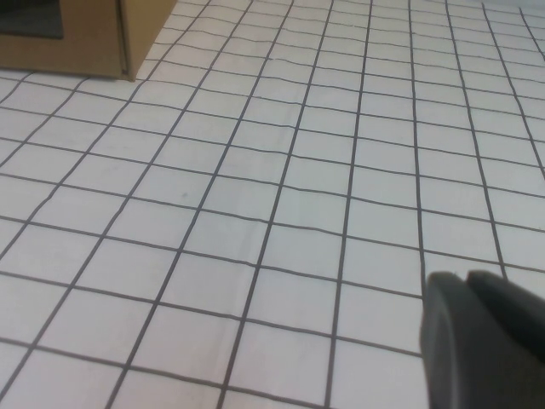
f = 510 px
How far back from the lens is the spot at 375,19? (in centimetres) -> About 59.5 centimetres from the camera.
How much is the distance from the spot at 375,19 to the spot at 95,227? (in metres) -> Close to 0.431 metres.
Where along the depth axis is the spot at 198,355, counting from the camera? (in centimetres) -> Looks like 24.9 centimetres.
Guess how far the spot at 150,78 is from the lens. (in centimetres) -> Depth: 45.4 centimetres.
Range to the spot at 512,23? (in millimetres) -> The spot at 512,23 sits about 616 millimetres away.
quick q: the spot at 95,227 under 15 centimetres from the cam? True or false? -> False.
